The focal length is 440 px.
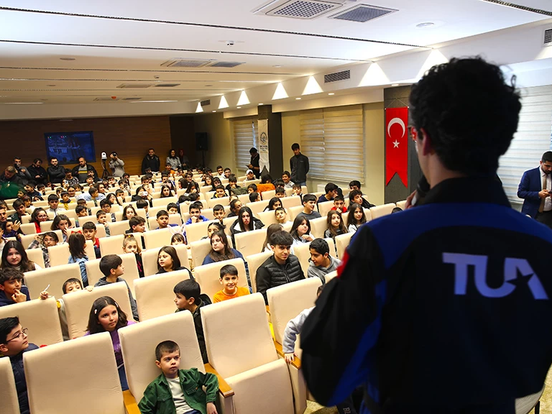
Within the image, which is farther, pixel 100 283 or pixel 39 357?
pixel 100 283

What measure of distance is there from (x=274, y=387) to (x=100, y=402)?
46.2 inches

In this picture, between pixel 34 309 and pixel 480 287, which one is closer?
pixel 480 287

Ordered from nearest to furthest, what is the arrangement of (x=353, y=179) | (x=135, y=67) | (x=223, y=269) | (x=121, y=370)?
(x=121, y=370) < (x=223, y=269) < (x=135, y=67) < (x=353, y=179)

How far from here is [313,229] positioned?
623cm

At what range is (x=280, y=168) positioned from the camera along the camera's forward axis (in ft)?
44.8

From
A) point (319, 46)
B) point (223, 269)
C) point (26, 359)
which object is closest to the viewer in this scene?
point (26, 359)

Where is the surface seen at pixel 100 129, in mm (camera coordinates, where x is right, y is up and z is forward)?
(-7296, 3252, 18394)

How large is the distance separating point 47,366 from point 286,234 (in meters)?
2.43

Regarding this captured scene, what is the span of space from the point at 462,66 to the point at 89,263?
4.74 m

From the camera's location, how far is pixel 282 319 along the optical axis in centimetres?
365

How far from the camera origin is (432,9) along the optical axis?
4542mm

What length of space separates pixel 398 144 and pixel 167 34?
5280 mm

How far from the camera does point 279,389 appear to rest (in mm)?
3158

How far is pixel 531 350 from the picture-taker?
0.89 metres

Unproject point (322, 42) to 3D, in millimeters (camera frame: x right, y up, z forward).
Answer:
(640, 2266, 6091)

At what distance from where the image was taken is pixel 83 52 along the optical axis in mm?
6015

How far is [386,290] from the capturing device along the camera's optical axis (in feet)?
2.77

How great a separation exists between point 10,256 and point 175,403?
3.21 m

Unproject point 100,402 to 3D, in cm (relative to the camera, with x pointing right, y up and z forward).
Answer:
(-116, -129, 291)

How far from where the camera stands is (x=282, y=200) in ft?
27.0

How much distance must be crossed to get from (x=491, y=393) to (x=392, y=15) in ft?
15.1

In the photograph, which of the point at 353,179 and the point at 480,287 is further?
the point at 353,179
